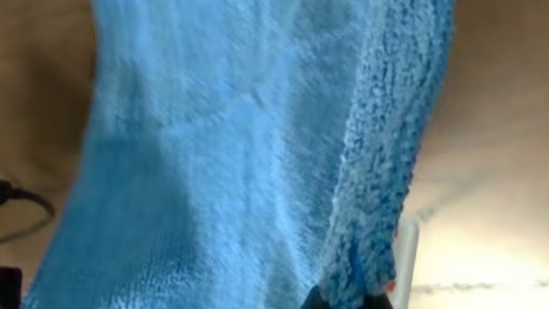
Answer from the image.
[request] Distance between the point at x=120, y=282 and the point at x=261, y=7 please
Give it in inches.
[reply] Measured in 3D, the distance from the point at x=120, y=282 to the point at x=261, y=7 is 8.2 in.
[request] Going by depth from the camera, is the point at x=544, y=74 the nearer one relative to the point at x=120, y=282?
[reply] yes
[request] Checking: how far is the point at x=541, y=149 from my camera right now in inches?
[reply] The camera is separated from the point at x=541, y=149 by 9.5 in.
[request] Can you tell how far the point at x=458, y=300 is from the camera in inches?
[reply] From where the picture was taken, the point at x=458, y=300 is about 11.1 in away.
